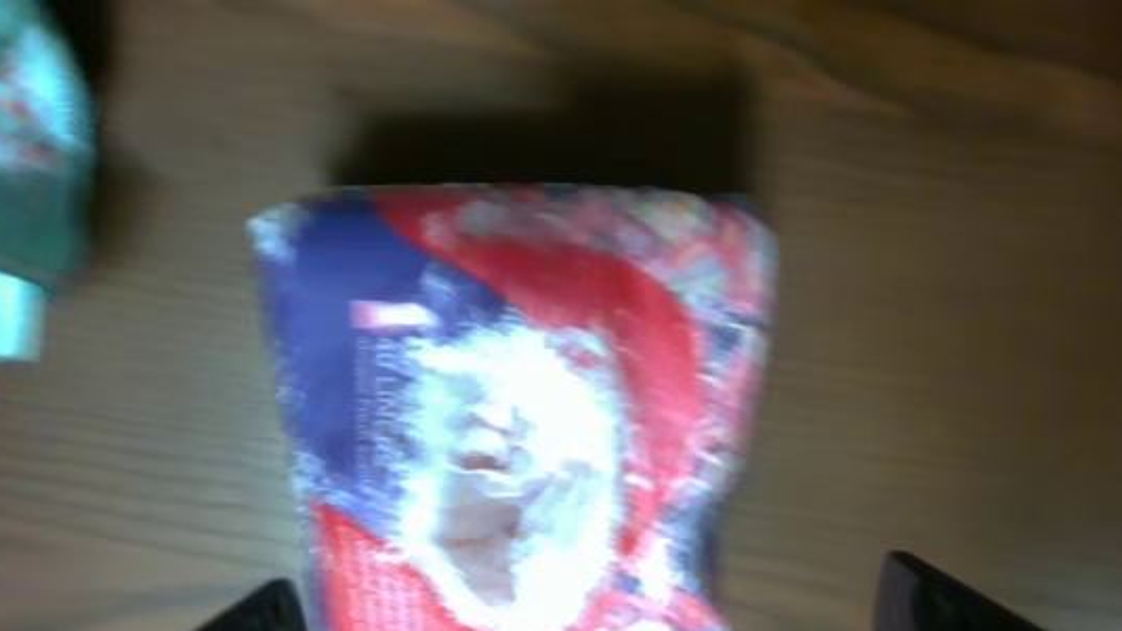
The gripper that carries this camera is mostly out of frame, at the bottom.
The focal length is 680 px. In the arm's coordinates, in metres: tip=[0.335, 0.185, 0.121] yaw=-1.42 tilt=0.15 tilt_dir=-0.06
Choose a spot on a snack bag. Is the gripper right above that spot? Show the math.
Snack bag: at (520, 335)
Where the gripper would land: (563, 443)
Gap right in the image ≈ -0.009 m
Gap up in the image ≈ 0.026 m
Image right, in the arm's axes = (cos(yaw), sin(yaw)) = (cos(-1.42), sin(-1.42)) = (0.150, -0.989)
Image up, in the arm's axes = (-sin(yaw), cos(yaw)) = (0.989, 0.150)
Move = gap right × image right + gap up × image up = -0.009 × (0.150, -0.989) + 0.026 × (0.989, 0.150) = (0.024, 0.013) m
New position = tip + move = (0.335, 0.185) + (0.024, 0.013) = (0.359, 0.198) m
Distance to move = √(0.024² + 0.013²) = 0.027 m
Lined up (within 0.02 m)? 0.027 ≥ 0.02, so no
